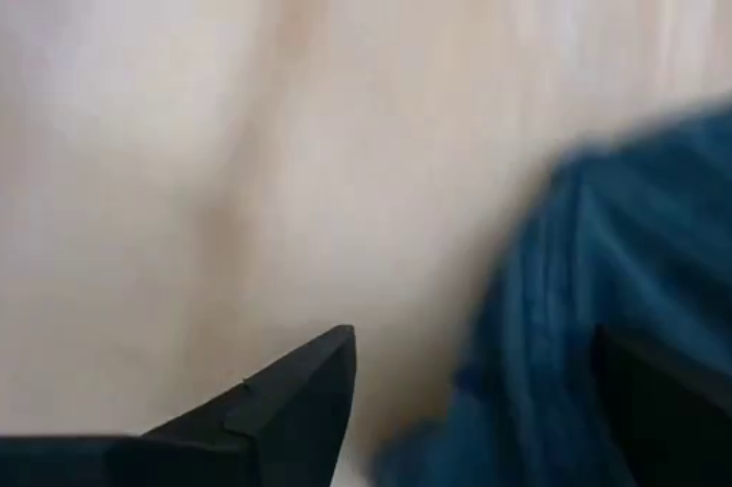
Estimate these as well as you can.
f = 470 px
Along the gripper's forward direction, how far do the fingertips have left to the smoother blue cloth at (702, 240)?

Approx. 2.7 centimetres.

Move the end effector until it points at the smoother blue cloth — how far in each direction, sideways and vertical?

Slide 6.6 centimetres to the right and 1.6 centimetres up.

